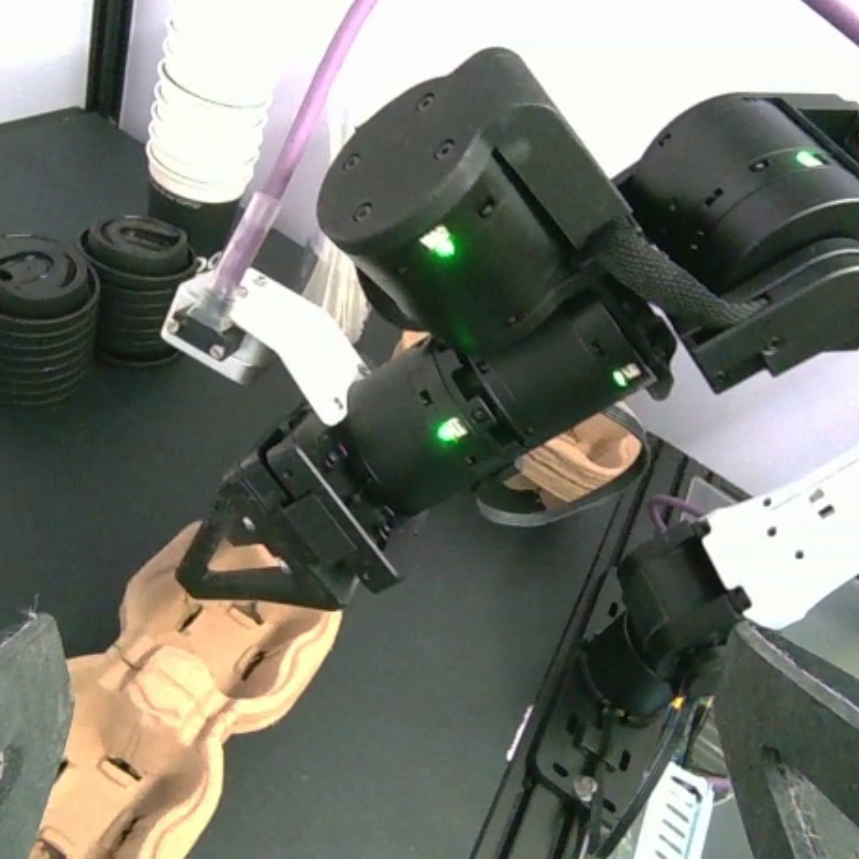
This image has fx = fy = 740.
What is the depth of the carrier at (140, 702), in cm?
35.6
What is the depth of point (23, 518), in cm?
45.8
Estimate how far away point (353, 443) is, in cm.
26.9
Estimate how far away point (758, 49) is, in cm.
56.6
